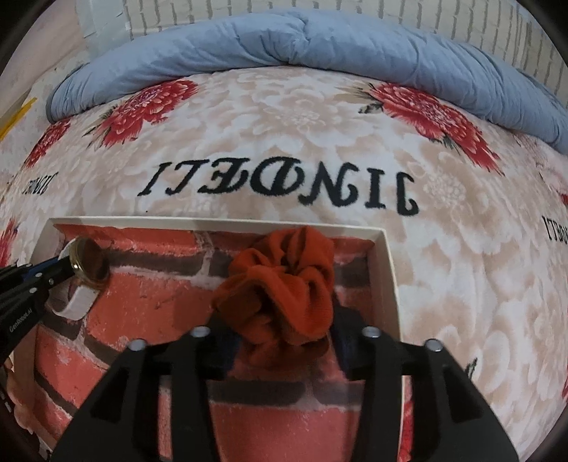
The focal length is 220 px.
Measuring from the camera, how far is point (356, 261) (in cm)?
14.7

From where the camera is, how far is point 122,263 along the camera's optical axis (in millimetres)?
145

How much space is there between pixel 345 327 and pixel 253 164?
166mm

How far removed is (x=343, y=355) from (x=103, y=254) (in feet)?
0.644

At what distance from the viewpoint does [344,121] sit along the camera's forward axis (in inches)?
9.65

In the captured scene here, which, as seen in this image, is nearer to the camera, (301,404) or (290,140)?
(301,404)

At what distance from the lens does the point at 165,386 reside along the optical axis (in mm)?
101

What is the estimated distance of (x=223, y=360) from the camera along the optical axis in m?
0.069

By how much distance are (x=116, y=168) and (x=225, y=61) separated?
13.41 inches

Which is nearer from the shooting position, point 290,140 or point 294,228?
point 294,228

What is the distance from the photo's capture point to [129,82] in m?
0.360

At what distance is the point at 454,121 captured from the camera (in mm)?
283

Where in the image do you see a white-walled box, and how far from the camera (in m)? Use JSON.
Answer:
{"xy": [384, 269], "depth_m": 0.119}

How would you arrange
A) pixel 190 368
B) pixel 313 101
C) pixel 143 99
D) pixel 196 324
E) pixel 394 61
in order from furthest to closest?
1. pixel 143 99
2. pixel 394 61
3. pixel 313 101
4. pixel 196 324
5. pixel 190 368

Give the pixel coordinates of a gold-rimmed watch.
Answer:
(90,263)

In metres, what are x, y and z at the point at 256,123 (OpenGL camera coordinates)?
(-0.035, 0.132, -0.241)

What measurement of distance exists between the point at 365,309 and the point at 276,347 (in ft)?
0.226

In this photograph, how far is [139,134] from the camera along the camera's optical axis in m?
0.258

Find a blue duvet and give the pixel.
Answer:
(284,42)

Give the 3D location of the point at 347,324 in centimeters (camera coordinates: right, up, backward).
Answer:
(2.7, -3.9, -8.4)

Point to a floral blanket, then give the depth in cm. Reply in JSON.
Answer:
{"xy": [284, 141], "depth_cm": 21.7}

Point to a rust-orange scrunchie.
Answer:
(280, 284)
